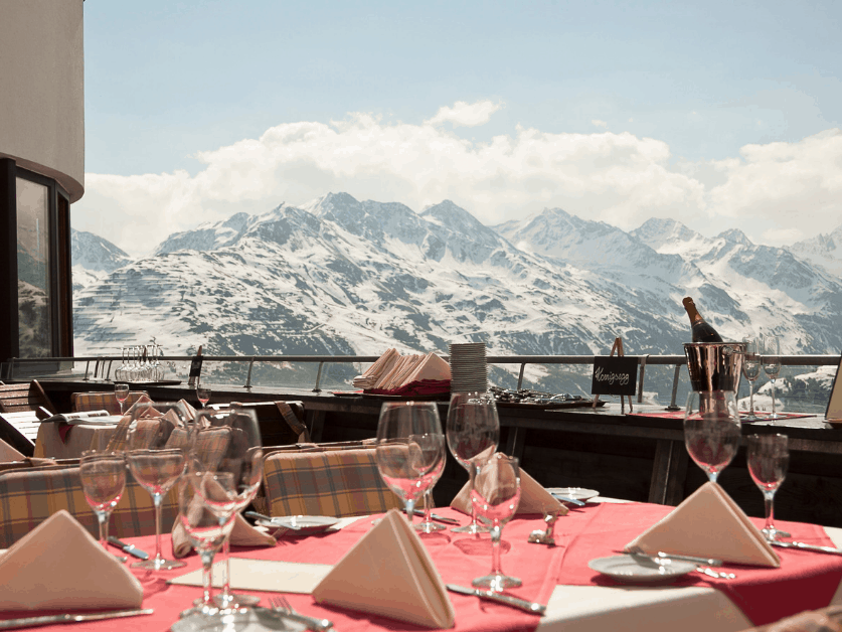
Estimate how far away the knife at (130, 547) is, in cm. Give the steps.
Edges: (107, 537), (148, 558)
True size across the line of sight ≈ 7.6 cm
Size in the image = √((148 − 107)² + (558 − 537)²) = 46 px
Focal length ≈ 850 px
Depth = focal length × true size / size in the image = 850 × 7.6 / 46 = 140.4 cm
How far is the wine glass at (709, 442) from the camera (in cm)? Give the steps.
Edges: (711, 390), (714, 482)
True size across the line of sight ≈ 15.6 cm
Size in the image = √((714 − 711)² + (482 − 390)²) = 92 px
Depth = focal length × true size / size in the image = 850 × 15.6 / 92 = 144.1 cm
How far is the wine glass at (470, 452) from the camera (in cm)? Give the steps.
Edges: (472, 391), (472, 534)
True size across the line of sight ≈ 23.8 cm
Size in the image = 534 − 391 = 143 px
Depth = focal length × true size / size in the image = 850 × 23.8 / 143 = 141.5 cm
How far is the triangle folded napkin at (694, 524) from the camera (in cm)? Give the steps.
Edges: (627, 544), (779, 562)
True size across the line of sight ≈ 23.4 cm
Size in the image = √((779 − 627)² + (562 − 544)²) = 153 px
Depth = focal length × true size / size in the image = 850 × 23.4 / 153 = 130.0 cm
